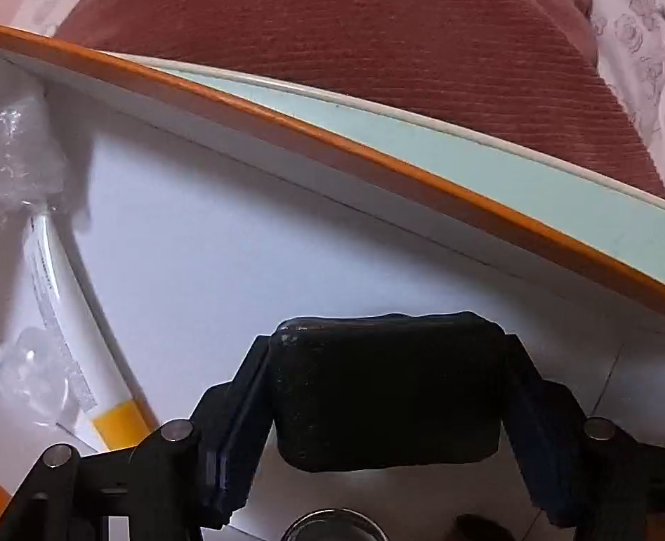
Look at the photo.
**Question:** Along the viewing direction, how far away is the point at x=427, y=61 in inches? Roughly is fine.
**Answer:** 5

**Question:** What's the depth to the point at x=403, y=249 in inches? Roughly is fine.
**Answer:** 5

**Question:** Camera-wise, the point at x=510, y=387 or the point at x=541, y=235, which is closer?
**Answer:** point at x=541, y=235

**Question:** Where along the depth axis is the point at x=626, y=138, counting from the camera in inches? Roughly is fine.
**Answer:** 5

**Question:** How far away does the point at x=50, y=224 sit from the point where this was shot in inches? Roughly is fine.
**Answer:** 5

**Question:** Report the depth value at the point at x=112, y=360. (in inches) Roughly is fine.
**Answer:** 5

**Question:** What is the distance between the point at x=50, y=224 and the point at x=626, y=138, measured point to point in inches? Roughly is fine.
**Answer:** 9

